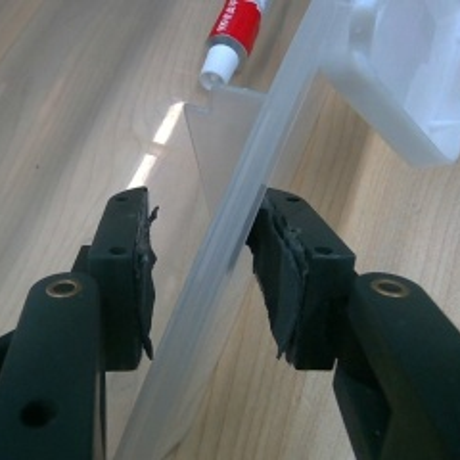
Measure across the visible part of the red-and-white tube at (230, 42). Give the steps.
Physical size ≈ 2.0 cm
Edge pixels: (209, 35), (251, 49)
Apparent size = √((251 - 209)² + (49 - 35)²) = 44 px
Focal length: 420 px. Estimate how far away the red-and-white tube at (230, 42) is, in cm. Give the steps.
Distance = focal length × physical size / apparent size = 420 × 2.0 / 44 = 19.1 cm
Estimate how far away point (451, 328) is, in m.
0.064
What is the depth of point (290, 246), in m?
0.084
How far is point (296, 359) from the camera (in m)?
0.083
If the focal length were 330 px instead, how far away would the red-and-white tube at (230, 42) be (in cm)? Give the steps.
Distance = focal length × physical size / apparent size = 330 × 2.0 / 44 = 15.0 cm
